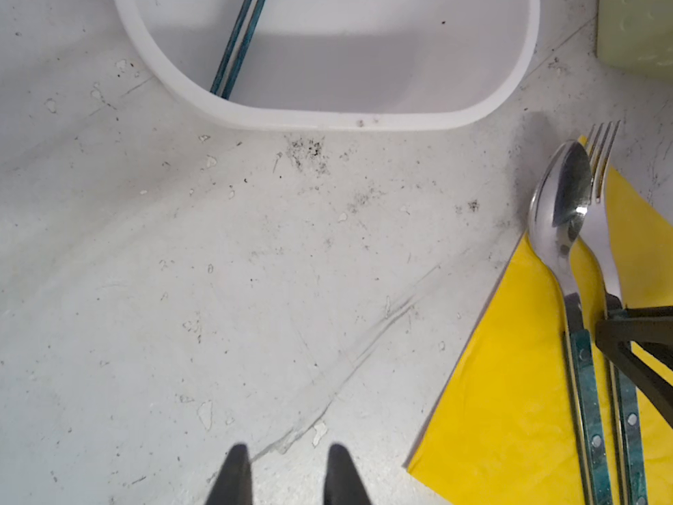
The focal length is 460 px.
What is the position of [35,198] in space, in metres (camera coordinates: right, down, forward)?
(-0.126, -0.021, 0.180)

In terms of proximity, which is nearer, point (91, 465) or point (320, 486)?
point (91, 465)

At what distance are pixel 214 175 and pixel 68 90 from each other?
70 mm

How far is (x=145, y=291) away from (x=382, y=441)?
0.446ft

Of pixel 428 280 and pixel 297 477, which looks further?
pixel 428 280

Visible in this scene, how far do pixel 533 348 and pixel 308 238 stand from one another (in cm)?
14.3

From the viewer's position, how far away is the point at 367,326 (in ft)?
0.782

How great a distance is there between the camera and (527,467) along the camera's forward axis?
0.273 meters

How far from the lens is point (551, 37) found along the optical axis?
0.276 m

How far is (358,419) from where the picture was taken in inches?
9.38

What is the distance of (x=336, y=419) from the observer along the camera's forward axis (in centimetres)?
23.4

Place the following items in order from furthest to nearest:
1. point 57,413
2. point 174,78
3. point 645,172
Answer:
point 645,172
point 57,413
point 174,78

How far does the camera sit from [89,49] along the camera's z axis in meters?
0.184

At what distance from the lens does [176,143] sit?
20.0cm

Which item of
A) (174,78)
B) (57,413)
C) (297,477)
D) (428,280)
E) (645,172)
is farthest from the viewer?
(645,172)

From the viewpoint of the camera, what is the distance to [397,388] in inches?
9.67

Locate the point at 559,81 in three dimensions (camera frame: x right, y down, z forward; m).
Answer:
(0.130, -0.095, 0.278)

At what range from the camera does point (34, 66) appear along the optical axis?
177 millimetres

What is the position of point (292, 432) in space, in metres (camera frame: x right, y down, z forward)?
(-0.022, 0.079, 0.226)

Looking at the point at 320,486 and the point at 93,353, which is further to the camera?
the point at 320,486

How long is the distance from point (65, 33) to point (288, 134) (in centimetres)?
10.6

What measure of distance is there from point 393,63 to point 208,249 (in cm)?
12.9

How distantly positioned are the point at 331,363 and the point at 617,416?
0.176 metres
